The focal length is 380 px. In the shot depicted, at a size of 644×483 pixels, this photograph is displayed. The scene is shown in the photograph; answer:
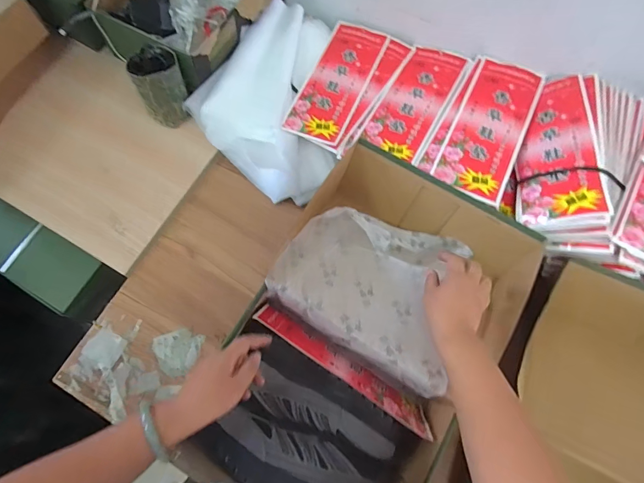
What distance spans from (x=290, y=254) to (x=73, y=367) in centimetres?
41.8

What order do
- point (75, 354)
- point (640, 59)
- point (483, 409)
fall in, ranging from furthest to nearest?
point (640, 59) > point (75, 354) > point (483, 409)

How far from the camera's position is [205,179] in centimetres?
72.8

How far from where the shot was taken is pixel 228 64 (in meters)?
0.750

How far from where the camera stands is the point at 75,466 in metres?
0.347

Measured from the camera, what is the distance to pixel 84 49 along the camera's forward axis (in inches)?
31.08

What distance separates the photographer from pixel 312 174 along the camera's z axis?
72.7 cm

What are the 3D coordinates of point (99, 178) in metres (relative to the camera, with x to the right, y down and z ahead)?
(-0.414, -0.117, 0.676)

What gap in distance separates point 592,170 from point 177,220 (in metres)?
0.698

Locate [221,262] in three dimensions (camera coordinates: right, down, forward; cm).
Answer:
(-19.2, 3.9, 70.5)

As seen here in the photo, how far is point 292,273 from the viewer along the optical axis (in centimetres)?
57.7

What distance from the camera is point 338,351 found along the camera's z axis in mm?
618

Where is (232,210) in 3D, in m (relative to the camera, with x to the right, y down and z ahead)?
(-0.175, -0.061, 0.728)

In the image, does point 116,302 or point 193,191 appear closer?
point 116,302

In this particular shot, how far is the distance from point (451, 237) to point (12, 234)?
0.879 meters

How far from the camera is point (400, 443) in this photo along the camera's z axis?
22.39 inches

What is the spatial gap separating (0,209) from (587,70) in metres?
1.185

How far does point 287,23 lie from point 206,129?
28.9 cm

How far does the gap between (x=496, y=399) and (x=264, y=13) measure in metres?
0.796

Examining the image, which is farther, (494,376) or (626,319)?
(626,319)

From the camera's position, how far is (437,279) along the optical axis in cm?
55.5

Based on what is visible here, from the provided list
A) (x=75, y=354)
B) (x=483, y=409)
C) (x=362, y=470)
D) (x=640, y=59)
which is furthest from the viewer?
(x=640, y=59)

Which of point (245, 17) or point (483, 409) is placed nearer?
point (483, 409)
